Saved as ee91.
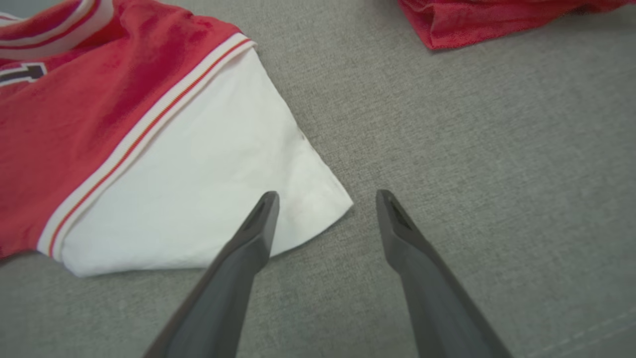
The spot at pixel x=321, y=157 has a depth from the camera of 12.0 centimetres.
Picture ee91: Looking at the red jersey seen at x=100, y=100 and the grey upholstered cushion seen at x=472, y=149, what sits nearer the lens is the grey upholstered cushion.
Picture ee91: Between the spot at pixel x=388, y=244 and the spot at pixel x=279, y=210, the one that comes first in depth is the spot at pixel x=388, y=244.
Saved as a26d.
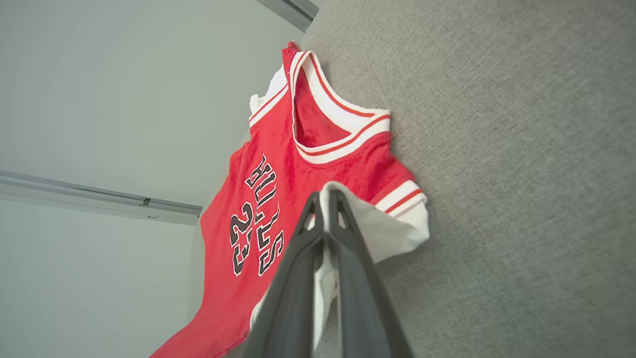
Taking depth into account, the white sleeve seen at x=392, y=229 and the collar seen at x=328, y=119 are 14.6 centimetres apart.
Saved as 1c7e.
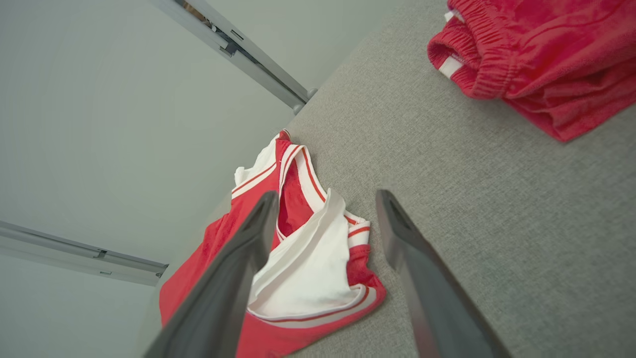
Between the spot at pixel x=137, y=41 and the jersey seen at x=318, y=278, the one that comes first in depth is the jersey seen at x=318, y=278.
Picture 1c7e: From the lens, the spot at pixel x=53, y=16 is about 53.1 centimetres away.
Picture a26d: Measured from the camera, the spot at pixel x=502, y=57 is 13.5 centimetres away.
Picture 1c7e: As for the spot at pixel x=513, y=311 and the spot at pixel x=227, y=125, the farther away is the spot at pixel x=227, y=125.
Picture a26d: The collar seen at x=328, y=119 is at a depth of 24.2 centimetres.
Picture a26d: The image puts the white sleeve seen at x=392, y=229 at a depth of 12.5 centimetres.
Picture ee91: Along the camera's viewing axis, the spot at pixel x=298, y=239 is 10.7 centimetres out.
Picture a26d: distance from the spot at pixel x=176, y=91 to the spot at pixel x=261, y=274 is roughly 75.2 centimetres
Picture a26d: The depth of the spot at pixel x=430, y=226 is 14.8 centimetres.
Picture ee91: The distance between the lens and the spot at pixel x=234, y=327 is 6.6 centimetres.
